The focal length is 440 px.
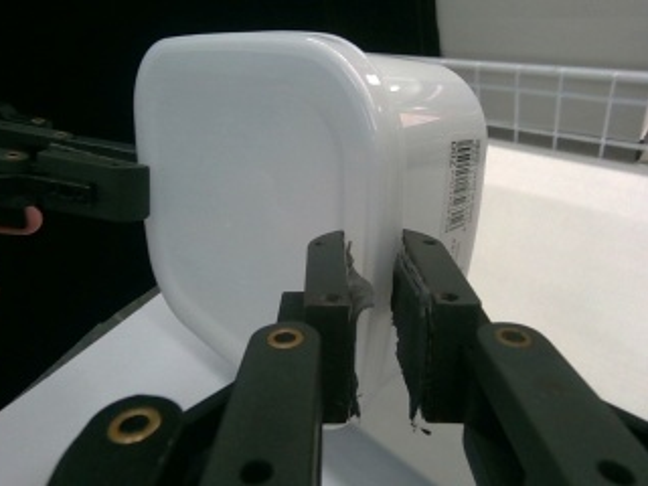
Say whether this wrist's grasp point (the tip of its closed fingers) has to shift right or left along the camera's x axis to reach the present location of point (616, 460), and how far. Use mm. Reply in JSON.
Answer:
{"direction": "right", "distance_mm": 20}

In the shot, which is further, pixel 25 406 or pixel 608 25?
pixel 608 25

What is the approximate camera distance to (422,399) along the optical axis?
81mm

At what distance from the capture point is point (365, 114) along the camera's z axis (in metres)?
0.10

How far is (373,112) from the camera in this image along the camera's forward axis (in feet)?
0.33

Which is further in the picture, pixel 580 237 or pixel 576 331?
pixel 580 237

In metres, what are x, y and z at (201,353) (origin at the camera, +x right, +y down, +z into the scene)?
(-0.132, 0.119, 0.477)

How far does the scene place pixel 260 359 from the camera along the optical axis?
6.4 cm

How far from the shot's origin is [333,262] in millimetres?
93

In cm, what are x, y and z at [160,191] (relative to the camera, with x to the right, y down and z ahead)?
(-7.5, -2.4, 20.4)

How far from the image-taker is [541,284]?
17.26 inches

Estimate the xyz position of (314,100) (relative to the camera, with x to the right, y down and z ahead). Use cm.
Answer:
(-0.2, -3.9, 11.9)

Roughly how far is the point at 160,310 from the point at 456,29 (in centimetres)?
134.0

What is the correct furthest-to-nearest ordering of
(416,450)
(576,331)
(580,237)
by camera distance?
(580,237) > (576,331) > (416,450)

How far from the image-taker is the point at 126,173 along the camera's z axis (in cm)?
17.4

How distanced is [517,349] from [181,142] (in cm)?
16.1

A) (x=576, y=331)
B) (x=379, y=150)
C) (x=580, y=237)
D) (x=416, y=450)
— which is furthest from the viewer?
(x=580, y=237)

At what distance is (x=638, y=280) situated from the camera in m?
0.42

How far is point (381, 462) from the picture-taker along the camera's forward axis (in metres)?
0.35

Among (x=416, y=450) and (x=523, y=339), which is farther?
(x=416, y=450)

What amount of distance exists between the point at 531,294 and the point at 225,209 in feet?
1.18

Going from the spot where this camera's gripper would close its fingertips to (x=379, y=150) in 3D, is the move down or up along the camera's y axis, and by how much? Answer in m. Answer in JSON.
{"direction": "up", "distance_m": 0.028}

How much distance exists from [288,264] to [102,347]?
1.468ft

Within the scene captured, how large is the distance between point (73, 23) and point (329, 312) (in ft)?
3.16

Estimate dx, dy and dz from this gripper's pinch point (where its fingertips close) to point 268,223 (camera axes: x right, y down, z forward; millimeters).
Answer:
(-32, -14, 53)

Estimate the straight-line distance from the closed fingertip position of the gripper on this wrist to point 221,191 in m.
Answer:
0.09

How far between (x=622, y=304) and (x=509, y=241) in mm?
128
